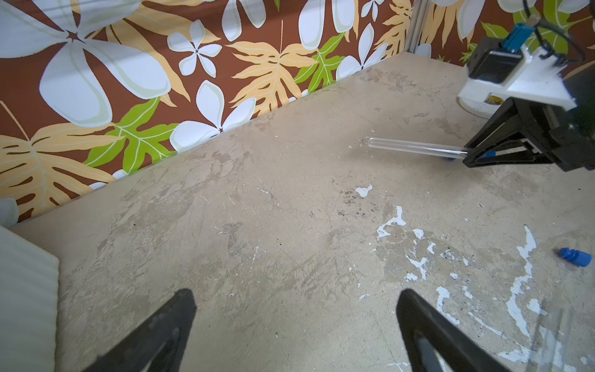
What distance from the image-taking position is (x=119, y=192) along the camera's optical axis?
40.0cm

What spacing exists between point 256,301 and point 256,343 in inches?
1.58

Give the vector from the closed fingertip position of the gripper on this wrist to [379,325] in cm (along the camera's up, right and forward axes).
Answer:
(-9.6, 9.2, 13.5)

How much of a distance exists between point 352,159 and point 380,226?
141 mm

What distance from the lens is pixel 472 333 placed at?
218 millimetres

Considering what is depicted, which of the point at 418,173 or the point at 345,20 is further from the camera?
the point at 345,20

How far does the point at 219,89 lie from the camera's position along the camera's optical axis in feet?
1.57

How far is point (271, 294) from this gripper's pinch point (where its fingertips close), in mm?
185

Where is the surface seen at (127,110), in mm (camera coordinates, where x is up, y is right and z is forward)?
(133, -328, 404)

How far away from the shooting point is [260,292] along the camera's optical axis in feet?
0.86

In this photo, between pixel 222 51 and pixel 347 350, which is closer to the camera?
pixel 347 350

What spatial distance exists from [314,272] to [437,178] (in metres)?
0.26

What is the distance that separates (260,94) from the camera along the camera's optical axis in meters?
0.54

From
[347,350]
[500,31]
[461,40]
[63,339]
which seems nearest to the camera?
[347,350]

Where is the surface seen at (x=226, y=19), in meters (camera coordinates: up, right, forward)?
(0.306, -0.138, 0.415)

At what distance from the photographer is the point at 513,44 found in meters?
0.18

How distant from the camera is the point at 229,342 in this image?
0.763 ft

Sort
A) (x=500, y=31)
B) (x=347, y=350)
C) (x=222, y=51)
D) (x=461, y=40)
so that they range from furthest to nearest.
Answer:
(x=461, y=40)
(x=500, y=31)
(x=222, y=51)
(x=347, y=350)

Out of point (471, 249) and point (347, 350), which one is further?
point (471, 249)

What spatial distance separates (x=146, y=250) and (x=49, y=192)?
0.921 ft

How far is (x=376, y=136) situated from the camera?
43.8cm

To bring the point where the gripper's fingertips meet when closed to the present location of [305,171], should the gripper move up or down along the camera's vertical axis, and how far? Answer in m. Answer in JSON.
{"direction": "up", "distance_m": 0.072}

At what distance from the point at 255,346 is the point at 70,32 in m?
0.49

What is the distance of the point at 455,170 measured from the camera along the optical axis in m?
0.36

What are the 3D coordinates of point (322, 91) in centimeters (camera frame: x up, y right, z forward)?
(24.1, 7.4, 58.7)

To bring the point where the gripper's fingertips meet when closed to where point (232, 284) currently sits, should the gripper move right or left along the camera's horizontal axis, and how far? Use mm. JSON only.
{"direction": "left", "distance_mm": 84}

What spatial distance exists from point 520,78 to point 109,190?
62.0 centimetres
